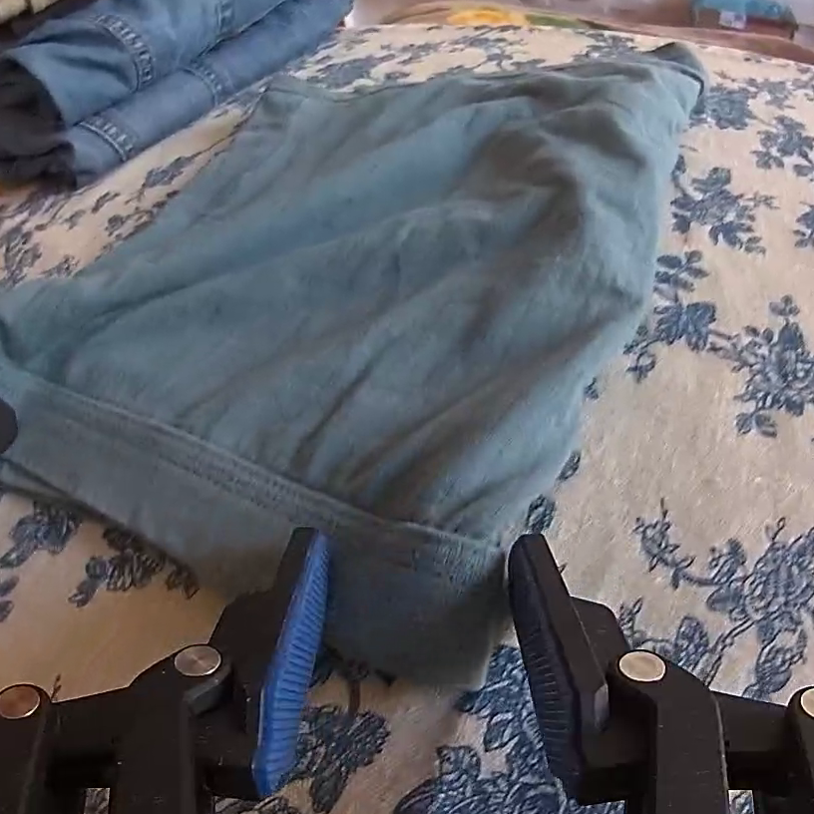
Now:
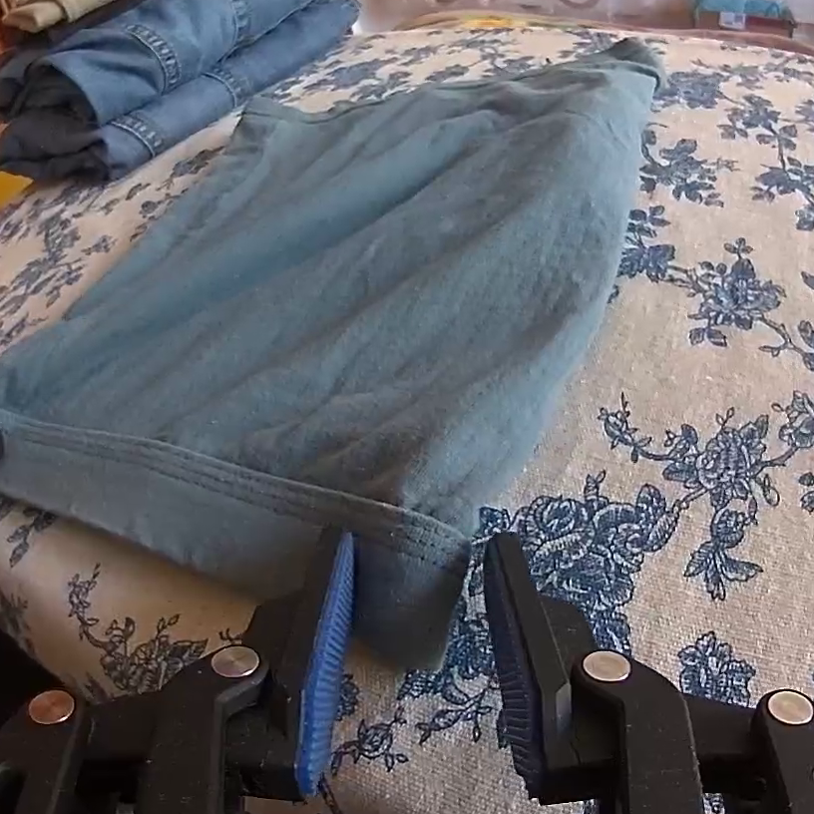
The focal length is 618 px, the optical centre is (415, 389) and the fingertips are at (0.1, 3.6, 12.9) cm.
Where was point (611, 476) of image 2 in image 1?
[649, 605]
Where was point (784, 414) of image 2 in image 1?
out of view
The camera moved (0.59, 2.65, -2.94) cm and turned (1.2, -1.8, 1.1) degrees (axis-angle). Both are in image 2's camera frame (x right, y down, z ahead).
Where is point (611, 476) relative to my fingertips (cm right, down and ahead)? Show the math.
Match in image 1: (649, 605)
Lens distortion: too large to triangulate
Depth ≈ 14.6 cm
Right of the camera ≈ 4.8 cm
Down from the camera ≈ 2.1 cm
From the fingertips = (right, down, depth) − fingertips = (4.8, 2.1, 14.6) − (0.1, 3.6, 12.9) = (4.7, -1.5, 1.7) cm
Is that point where the fingertips would close? no
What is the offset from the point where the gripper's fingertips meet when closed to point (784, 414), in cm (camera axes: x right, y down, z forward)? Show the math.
Match in image 1: out of view, so can't triangulate
Depth ≈ 14.7 cm
Right of the camera ≈ 10.1 cm
Down from the camera ≈ 0.7 cm
From the fingertips = (right, down, depth) − fingertips = (10.1, 0.7, 14.7) − (0.1, 3.6, 12.9) = (10.0, -2.9, 1.8) cm
Is that point where the fingertips would close? no
